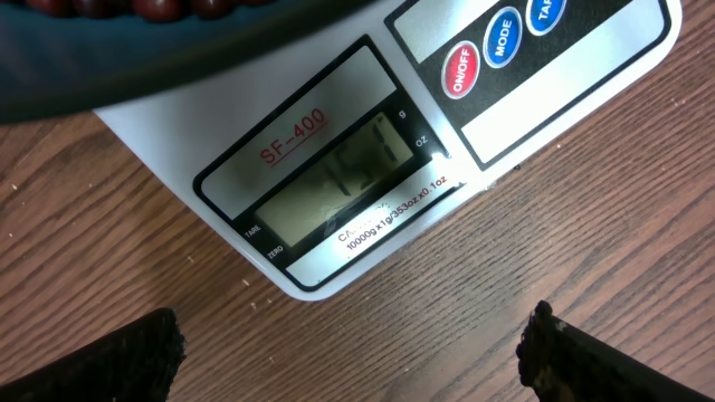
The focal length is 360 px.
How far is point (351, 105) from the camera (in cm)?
10.6
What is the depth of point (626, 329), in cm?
15.9
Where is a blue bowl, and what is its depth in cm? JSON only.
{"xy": [80, 63], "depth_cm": 9.7}
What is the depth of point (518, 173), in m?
0.134
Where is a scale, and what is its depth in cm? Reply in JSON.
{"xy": [329, 145], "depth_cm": 11.0}
